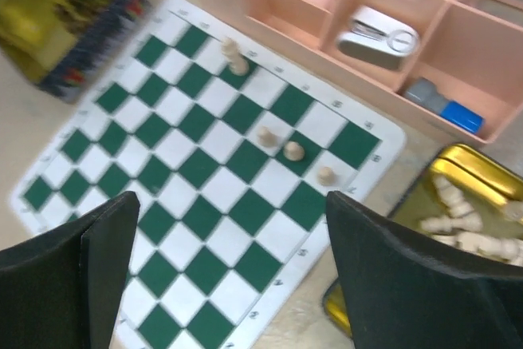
Moving straight along its axis, the tool tip reaches the level of the stapler at (x=379, y=41) after 0.182 m.
To be in line with the gold tin at (x=490, y=184), the fingertips should slide 0.206 m to the right.
In the left-right direction, the board at (x=157, y=139) is displaced from the claw by 0.086 m to the left.
The lateral move that lines the hand up with the stapler at (x=379, y=41) is 0.125 m to the right.
Projected onto the approach axis, the distance from the fingertips to the gold tin at (x=490, y=184) comes to 0.076 m.
